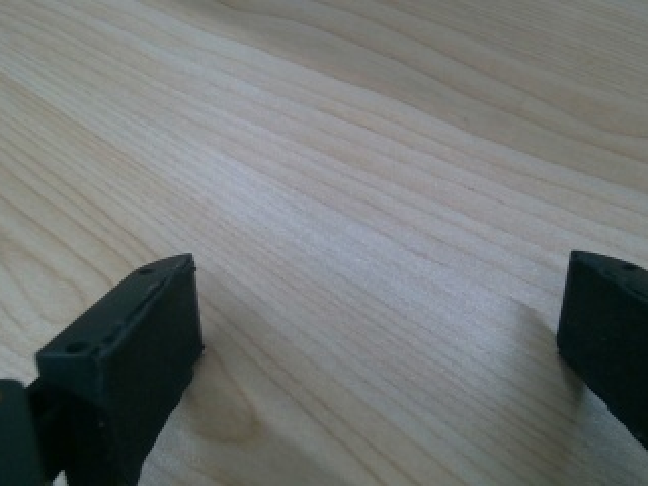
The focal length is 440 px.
How far does the surface at x=302, y=233 lie from the point of view of this shot (inches)? Roughly is fine. Leave out the unit.
=> 5
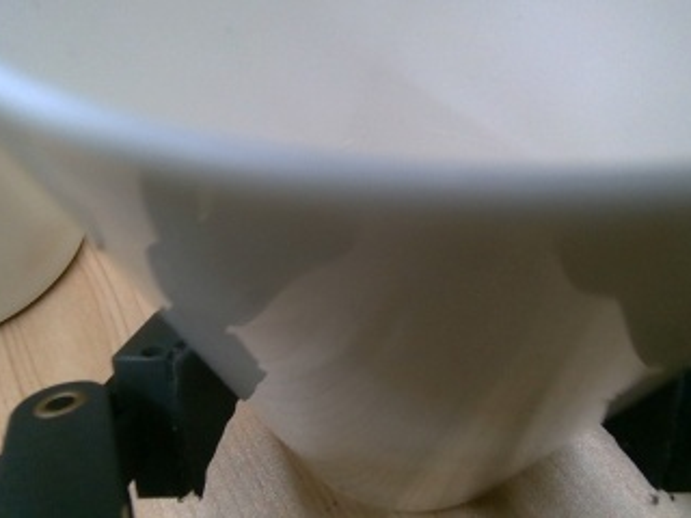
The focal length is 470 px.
How far does the surface at x=603, y=447 lie from the point of view of this shot (inches)? Roughly is fine. Leave out the unit.
=> 4
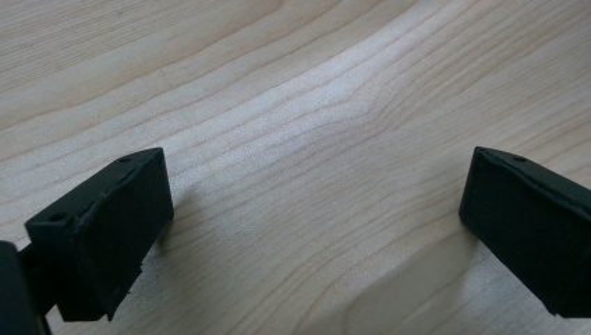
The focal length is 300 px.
How far does the surface at x=222, y=109 lie from the point of view of this shot (inches)? Roughly is fine. Leave out the unit.
=> 4
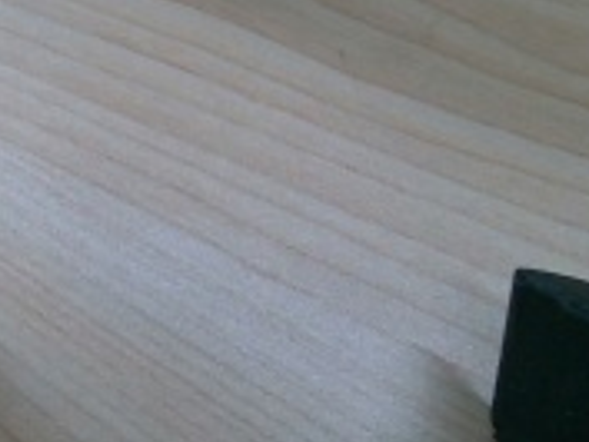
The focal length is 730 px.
How far does the surface at x=540, y=350 lie from the point of view of this shot (inches)? Roughly is fine. Leave out the unit.
=> 3
